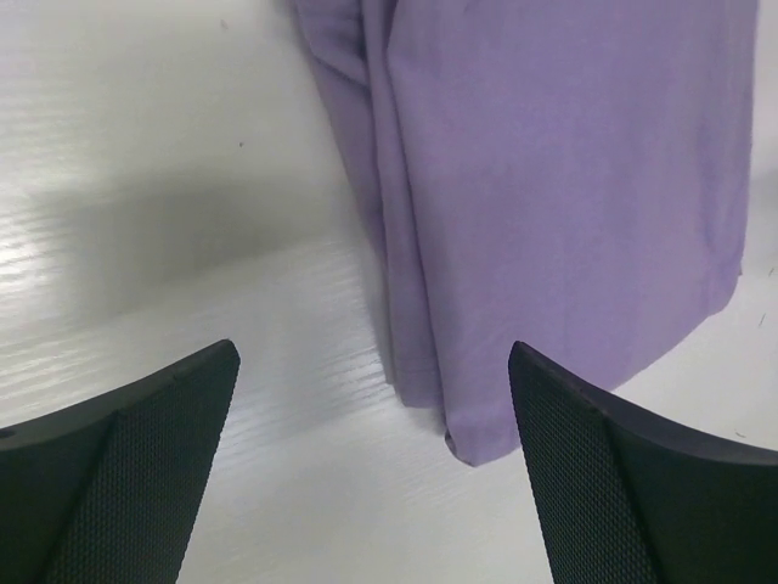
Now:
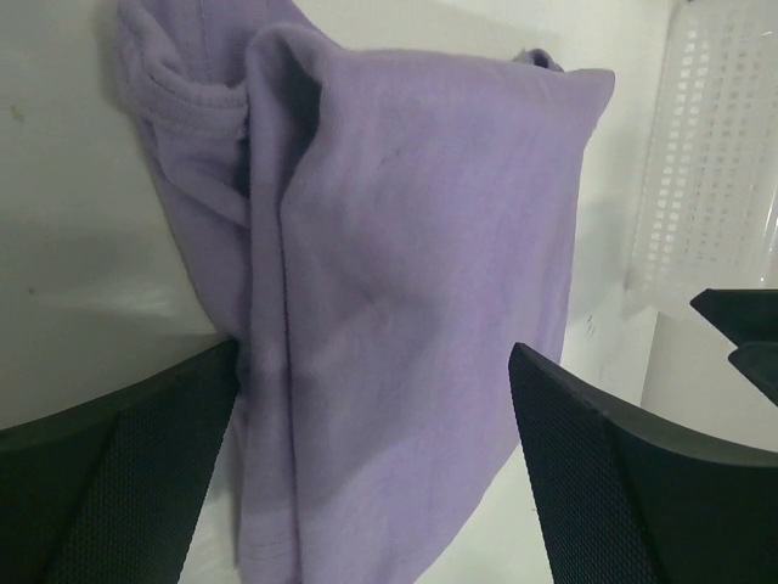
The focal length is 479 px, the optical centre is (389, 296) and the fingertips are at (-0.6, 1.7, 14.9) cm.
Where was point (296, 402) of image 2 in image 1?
[420, 228]
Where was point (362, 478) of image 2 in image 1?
[489, 308]
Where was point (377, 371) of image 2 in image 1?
[490, 209]
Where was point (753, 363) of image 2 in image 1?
out of view
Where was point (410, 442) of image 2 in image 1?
[538, 284]
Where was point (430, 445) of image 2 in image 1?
[561, 293]
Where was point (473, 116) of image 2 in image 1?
out of view
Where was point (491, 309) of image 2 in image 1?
[618, 161]
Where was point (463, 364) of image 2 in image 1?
[590, 215]
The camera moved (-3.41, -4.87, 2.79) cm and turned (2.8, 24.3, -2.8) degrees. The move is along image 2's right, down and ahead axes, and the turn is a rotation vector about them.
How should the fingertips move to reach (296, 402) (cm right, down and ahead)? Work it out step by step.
In image 1: (420, 228)
Lens distortion: small
Without the rotation = (420, 228) rotated by (-2.8, -24.3, 2.8) degrees = (213, 245)
Shift in y = 245 − 402 = -157 px
Pixels from centre = 245 − 296 = -51 px
Depth = (focal length × move down − pixels from centre × move ahead) / shift = (479 × (-4.87) − (-51) × 2.79) / (-157) = (-2332.73 − (-142.29)) / (-157) = -2190.44 / (-157) = 14.0 cm
Right of the camera = (x − centre x) × depth / focal length = (296 − 389) × 14.0 / 479 = -2.7 cm
Down from the camera = (y − centre y) × depth / focal length = (402 − 296) × 14.0 / 479 = 3.1 cm
From the fingertips = (right, down, depth) − fingertips = (-2.7, 3.1, 14.0) − (-0.6, 1.7, 14.9) = (-2.1, 1.4, -0.9) cm
Is that point where the fingertips would close? maybe
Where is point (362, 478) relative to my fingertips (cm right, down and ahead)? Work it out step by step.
In image 1: (489, 308)
Lens distortion: small
Without the rotation = (489, 308) rotated by (-2.8, -24.3, 2.8) degrees = (281, 332)
Shift in y = 332 − 478 = -146 px
Pixels from centre = 332 − 296 = 36 px
Depth = (focal length × move down − pixels from centre × move ahead) / shift = (479 × (-4.87) − 36 × 2.79) / (-146) = (-2332.73 − 100.44) / (-146) = -2433.17 / (-146) = 16.7 cm
Right of the camera = (x − centre x) × depth / focal length = (362 − 389) × 16.7 / 479 = -0.9 cm
Down from the camera = (y − centre y) × depth / focal length = (478 − 296) × 16.7 / 479 = 6.3 cm
From the fingertips = (right, down, depth) − fingertips = (-0.9, 6.3, 16.7) − (-0.6, 1.7, 14.9) = (-0.3, 4.6, 1.8) cm
Is that point where the fingertips would close? no
